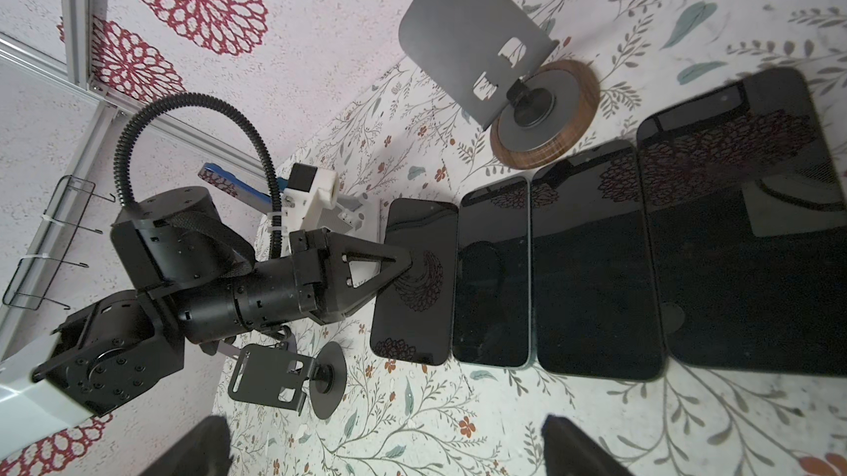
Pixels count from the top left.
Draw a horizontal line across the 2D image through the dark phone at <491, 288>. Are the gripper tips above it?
no
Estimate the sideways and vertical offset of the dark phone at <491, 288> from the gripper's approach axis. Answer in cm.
right: 8.8cm, then down: 6.4cm
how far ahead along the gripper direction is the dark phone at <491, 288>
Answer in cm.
16.6cm
